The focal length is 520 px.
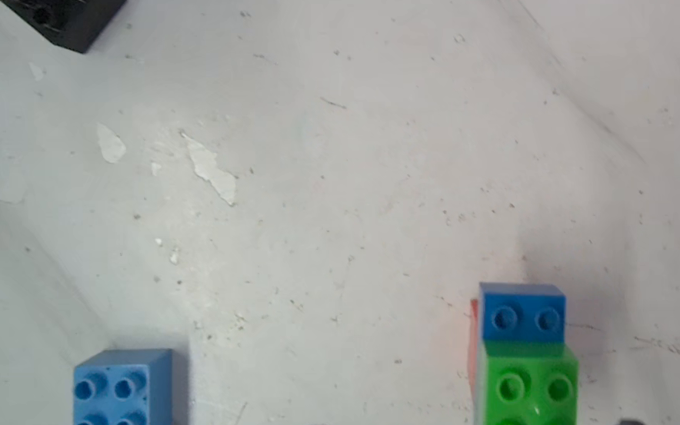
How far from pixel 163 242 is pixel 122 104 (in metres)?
0.063

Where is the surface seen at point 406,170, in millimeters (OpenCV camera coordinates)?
(33, -19, 249)

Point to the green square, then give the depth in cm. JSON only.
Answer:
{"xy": [525, 403], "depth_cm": 17.1}

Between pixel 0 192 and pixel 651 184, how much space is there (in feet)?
1.007

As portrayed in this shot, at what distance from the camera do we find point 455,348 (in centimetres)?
25.0

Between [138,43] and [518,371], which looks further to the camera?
[138,43]

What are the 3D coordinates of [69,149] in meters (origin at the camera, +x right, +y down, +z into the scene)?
(-0.120, -0.029, 0.278)

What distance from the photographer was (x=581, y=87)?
0.753ft

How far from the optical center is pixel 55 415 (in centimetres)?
28.8

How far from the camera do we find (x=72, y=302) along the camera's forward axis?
0.927ft

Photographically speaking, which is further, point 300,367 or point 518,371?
point 300,367

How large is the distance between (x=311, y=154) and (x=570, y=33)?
0.137 meters

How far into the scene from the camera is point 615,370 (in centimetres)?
23.6

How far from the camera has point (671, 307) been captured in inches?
9.00

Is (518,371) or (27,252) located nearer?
(518,371)

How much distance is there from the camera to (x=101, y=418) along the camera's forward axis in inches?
10.30

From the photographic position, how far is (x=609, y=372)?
0.237 metres

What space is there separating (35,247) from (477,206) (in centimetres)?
20.5
